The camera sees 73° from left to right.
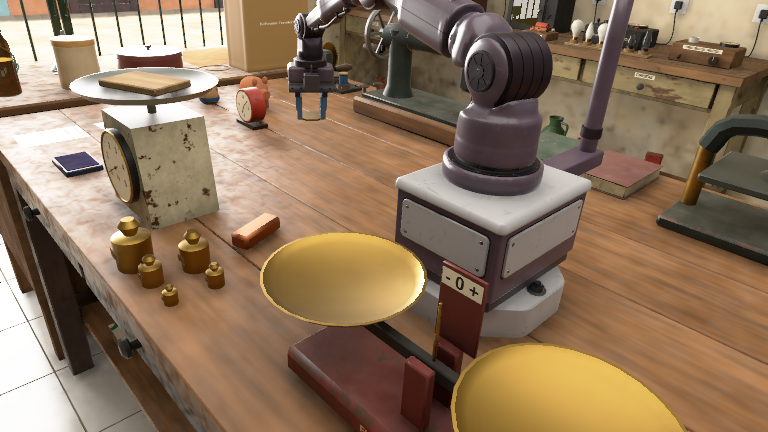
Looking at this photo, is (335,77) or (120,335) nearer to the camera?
(120,335)

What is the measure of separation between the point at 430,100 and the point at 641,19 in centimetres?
207.9

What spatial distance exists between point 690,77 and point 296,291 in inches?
90.20

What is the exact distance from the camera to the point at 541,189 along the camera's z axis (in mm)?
653

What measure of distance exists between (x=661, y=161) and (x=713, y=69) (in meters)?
0.728

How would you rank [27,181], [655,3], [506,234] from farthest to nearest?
[655,3]
[27,181]
[506,234]

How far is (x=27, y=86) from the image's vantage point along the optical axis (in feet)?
5.003

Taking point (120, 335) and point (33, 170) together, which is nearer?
point (33, 170)

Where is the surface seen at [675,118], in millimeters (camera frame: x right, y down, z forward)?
(1632, -546, 2896)

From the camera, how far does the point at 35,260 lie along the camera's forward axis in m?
1.480

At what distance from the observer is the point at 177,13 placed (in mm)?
9341

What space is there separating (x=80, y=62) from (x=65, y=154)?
0.493m

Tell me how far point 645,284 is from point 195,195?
2.453 ft

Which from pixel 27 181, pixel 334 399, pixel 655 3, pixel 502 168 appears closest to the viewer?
pixel 334 399

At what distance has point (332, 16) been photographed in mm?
943

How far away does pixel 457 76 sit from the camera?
3900 mm

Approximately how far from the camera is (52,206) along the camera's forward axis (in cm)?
91.8

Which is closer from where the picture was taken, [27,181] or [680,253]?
[680,253]

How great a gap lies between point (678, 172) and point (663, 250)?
242.6cm

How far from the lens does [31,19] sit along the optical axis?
7.920m

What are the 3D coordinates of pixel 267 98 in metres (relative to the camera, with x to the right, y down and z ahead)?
(-0.330, -0.333, 1.467)

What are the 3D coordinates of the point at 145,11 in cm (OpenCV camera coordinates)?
(-431.9, -370.3, 936.7)

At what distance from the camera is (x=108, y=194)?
3.184 ft
